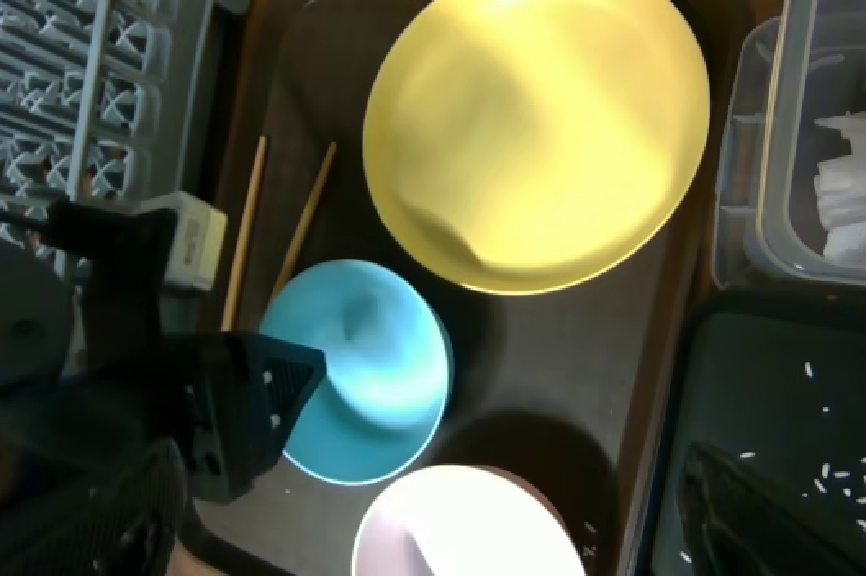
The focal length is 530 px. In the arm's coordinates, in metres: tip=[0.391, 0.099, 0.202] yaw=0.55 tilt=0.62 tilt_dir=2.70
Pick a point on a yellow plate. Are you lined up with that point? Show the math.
Yellow plate: at (536, 123)
Where the gripper would land, going straight down: (566, 387)
Error right in the picture ≈ -0.015 m
Error up in the picture ≈ 0.148 m
Picture right, in the arm's axes = (cos(yaw), sin(yaw)) = (cos(0.55), sin(0.55)) = (0.853, 0.523)
Picture up, in the arm's axes = (-sin(yaw), cos(yaw)) = (-0.523, 0.853)
Move = error right × picture right + error up × picture up = -0.015 × (0.853, 0.523) + 0.148 × (-0.523, 0.853) = (-0.090, 0.118) m
Target = tip + move = (0.391, 0.099) + (-0.090, 0.118) = (0.301, 0.217) m
Distance to move = √((-0.090)² + 0.118²) = 0.148 m
Lined up (within 0.02 m)? 0.148 ≥ 0.02, so no
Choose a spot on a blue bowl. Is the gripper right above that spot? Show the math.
Blue bowl: at (347, 310)
Where the gripper would land, going straight down: (566, 387)
Error right in the picture ≈ -0.127 m
Error up in the picture ≈ 0.043 m
Picture right, in the arm's axes = (cos(yaw), sin(yaw)) = (cos(0.55), sin(0.55)) = (0.853, 0.523)
Picture up, in the arm's axes = (-sin(yaw), cos(yaw)) = (-0.523, 0.853)
Move = error right × picture right + error up × picture up = -0.127 × (0.853, 0.523) + 0.043 × (-0.523, 0.853) = (-0.131, -0.030) m
Target = tip + move = (0.391, 0.099) + (-0.131, -0.030) = (0.260, 0.069) m
Distance to move = √((-0.131)² + (-0.030)²) = 0.134 m
Lined up (within 0.02 m)? 0.134 ≥ 0.02, so no
